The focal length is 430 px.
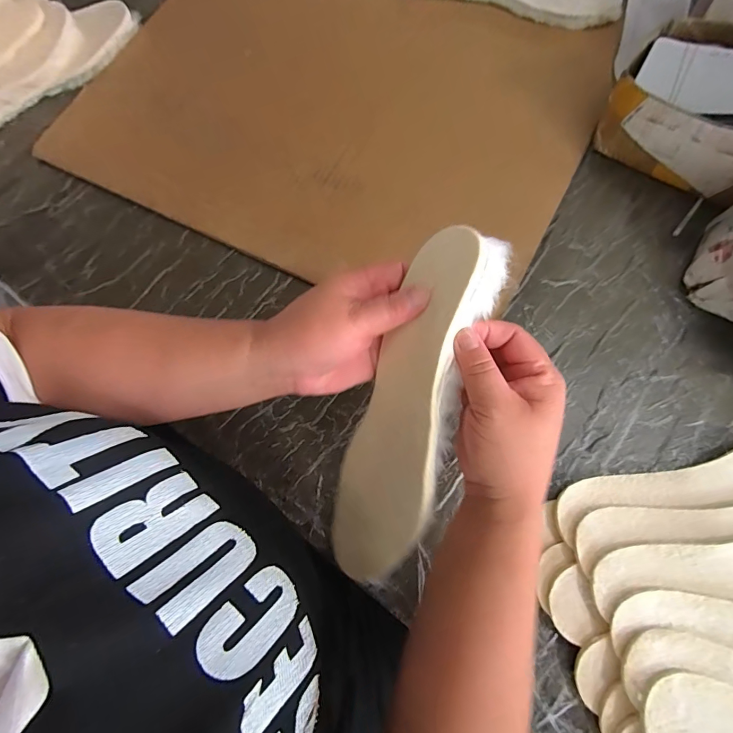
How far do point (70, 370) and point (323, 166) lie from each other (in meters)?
0.348

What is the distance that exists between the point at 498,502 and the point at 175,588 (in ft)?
0.600

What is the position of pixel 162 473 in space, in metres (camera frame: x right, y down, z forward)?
(-0.124, 0.067, 0.273)

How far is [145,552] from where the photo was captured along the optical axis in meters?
0.238

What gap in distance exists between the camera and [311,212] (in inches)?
19.84

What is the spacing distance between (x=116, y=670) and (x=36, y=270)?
472 millimetres

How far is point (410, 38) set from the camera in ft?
1.784

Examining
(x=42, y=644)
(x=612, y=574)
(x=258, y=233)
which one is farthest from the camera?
(x=258, y=233)

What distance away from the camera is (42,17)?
58.0 cm

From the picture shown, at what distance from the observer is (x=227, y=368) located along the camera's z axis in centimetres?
29.3

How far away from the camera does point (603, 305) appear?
0.428 metres

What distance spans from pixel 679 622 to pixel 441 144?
0.529 meters

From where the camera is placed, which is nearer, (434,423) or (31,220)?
(434,423)

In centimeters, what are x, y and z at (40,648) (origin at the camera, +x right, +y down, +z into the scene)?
(-13.2, 11.6, 18.3)

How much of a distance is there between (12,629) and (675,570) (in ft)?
1.358

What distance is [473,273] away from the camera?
250 mm

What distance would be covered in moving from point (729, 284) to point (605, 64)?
338 mm

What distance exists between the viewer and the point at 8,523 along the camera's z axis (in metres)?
0.205

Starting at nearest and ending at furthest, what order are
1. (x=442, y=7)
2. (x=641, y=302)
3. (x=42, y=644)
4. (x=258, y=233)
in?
(x=42, y=644)
(x=641, y=302)
(x=258, y=233)
(x=442, y=7)

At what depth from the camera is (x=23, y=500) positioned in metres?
0.215

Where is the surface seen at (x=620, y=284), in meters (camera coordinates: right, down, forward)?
(0.272, -0.086, 0.433)

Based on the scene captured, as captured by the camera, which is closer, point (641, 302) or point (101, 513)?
point (101, 513)
